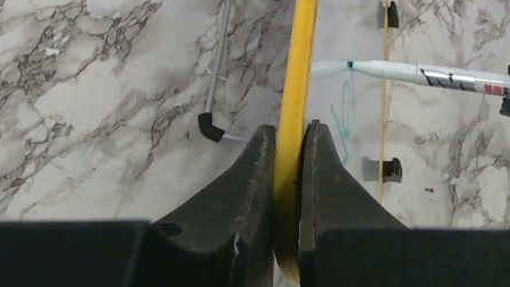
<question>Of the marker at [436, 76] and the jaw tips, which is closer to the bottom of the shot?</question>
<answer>the jaw tips</answer>
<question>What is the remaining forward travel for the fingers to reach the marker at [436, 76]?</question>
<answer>60 mm</answer>
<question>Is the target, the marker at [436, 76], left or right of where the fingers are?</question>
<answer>right</answer>
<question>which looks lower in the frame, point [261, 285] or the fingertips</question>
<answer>point [261, 285]</answer>
